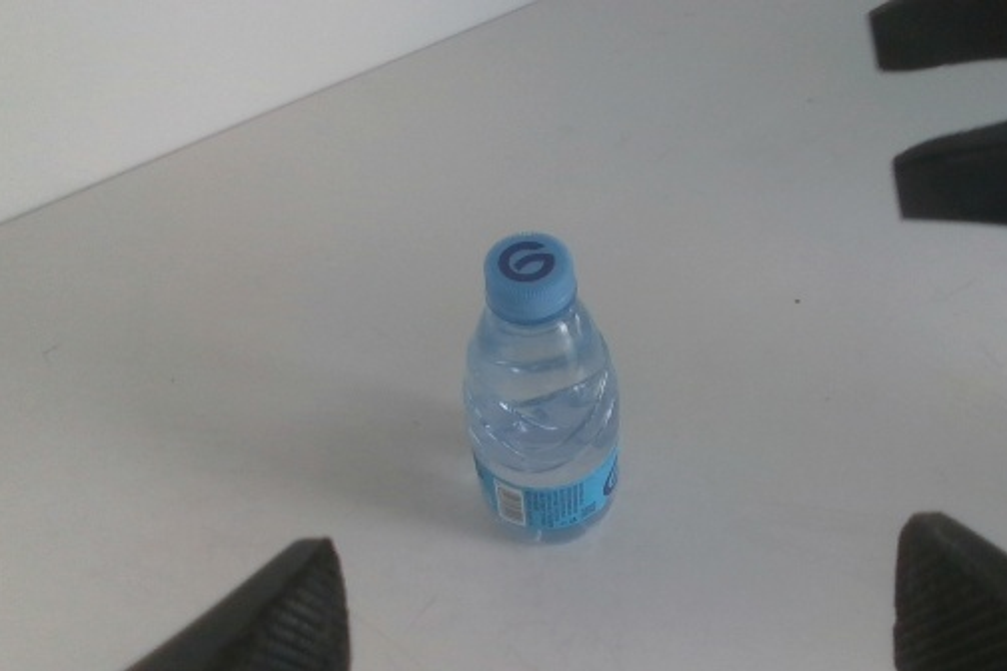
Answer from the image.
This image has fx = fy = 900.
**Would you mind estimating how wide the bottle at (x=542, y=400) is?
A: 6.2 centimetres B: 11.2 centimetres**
A

